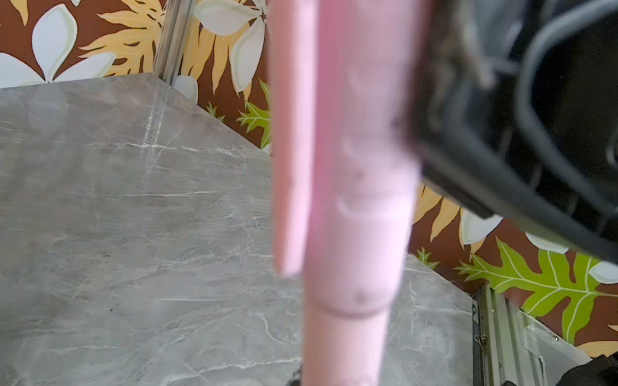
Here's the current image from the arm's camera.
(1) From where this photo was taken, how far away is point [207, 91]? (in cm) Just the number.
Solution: 75.7
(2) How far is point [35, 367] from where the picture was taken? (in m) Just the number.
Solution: 0.279
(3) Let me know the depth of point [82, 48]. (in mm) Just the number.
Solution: 582
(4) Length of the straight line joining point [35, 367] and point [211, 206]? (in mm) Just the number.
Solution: 256
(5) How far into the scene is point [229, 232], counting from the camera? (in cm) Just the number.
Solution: 47.7
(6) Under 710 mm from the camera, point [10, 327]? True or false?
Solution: true
